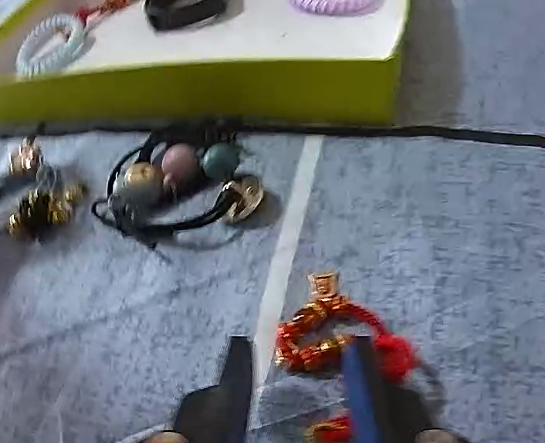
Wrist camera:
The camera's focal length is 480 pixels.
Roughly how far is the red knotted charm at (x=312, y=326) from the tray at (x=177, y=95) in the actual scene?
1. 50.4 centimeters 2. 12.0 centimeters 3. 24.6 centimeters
2.
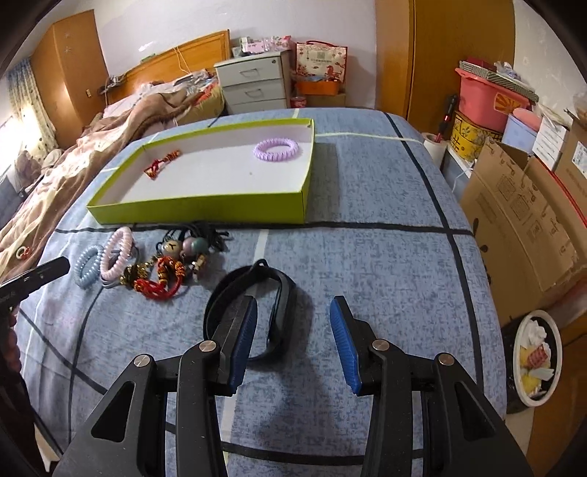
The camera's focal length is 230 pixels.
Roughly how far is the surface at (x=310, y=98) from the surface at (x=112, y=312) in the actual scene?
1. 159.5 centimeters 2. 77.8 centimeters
1.
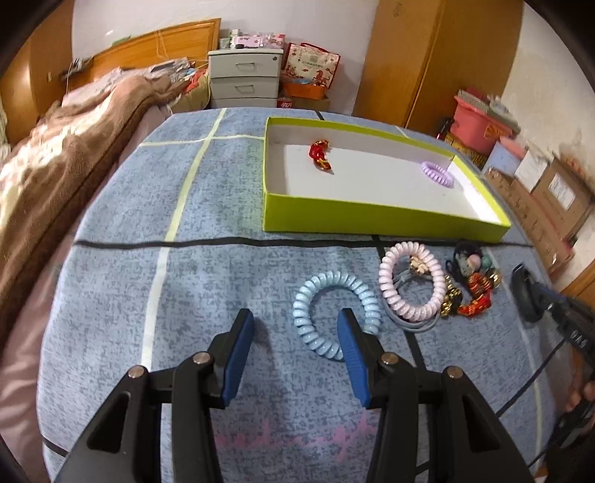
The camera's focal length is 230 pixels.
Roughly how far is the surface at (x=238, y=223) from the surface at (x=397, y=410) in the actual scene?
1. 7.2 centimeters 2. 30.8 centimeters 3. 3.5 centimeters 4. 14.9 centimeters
4.
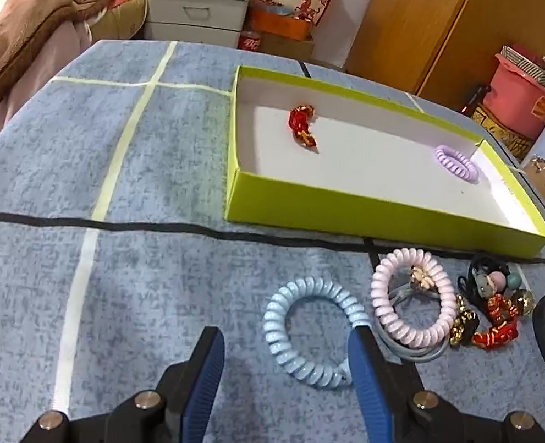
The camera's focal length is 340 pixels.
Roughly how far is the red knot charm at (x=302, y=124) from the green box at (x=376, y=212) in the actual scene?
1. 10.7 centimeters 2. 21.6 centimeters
1.
